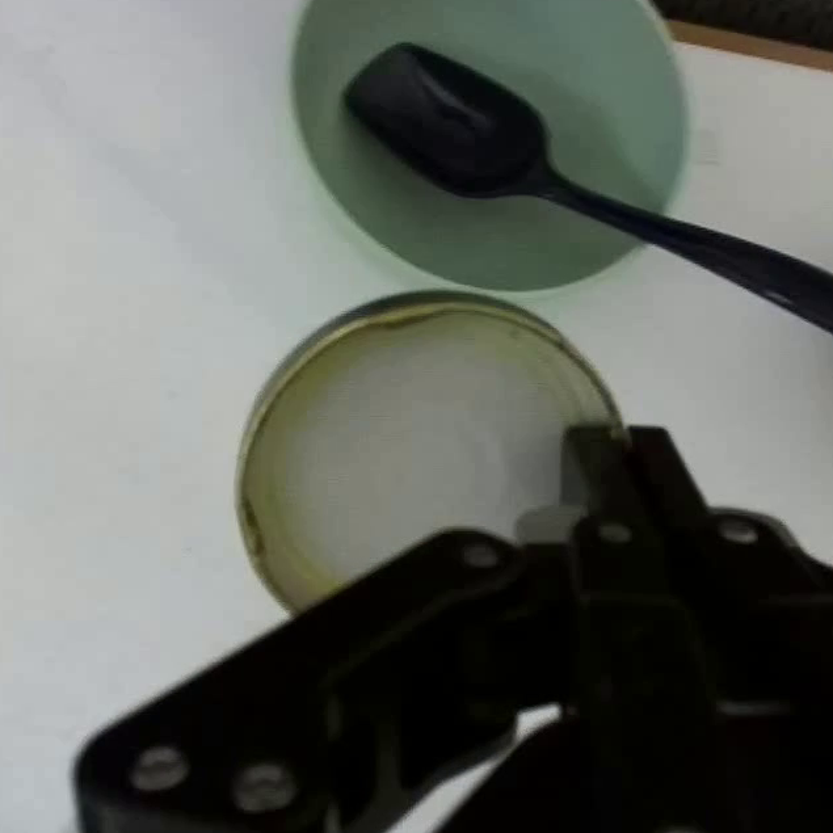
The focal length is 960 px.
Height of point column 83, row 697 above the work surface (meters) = 0.000
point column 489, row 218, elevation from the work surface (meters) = 0.045
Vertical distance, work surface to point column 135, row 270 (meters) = 0.000
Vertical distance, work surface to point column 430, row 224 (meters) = 0.045
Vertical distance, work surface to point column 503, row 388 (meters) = 0.232
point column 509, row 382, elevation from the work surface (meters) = 0.233
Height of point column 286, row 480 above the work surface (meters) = 0.224
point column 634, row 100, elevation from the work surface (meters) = 0.060
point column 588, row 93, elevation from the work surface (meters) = 0.051
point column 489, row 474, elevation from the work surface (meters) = 0.227
